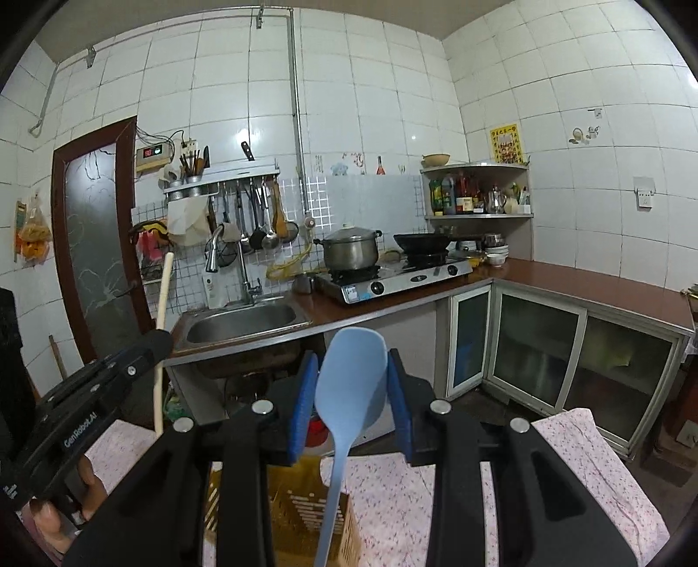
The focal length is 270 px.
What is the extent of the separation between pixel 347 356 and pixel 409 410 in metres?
0.042

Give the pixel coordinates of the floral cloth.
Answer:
(597, 466)

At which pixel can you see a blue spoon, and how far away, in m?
(349, 384), 0.112 m

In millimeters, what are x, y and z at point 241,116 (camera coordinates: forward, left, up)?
(1136, 576, 908)

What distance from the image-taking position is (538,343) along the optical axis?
3.450ft

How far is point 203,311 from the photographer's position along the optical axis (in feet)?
3.861

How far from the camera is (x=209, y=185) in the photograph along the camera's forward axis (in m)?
1.094

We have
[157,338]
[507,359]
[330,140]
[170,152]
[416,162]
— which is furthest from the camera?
[416,162]

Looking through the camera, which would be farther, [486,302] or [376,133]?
[376,133]

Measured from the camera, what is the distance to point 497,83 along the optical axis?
4.200ft

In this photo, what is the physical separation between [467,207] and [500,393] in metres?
1.135

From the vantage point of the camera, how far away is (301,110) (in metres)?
1.255

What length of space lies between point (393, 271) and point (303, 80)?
48.29 inches

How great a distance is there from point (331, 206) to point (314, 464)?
4.532 ft

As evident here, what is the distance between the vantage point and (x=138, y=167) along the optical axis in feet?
3.087

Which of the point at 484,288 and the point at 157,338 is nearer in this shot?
the point at 157,338

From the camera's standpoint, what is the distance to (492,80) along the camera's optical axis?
130.7 centimetres

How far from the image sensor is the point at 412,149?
1.587m

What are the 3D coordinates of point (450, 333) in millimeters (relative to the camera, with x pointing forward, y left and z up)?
(1181, -473, -216)
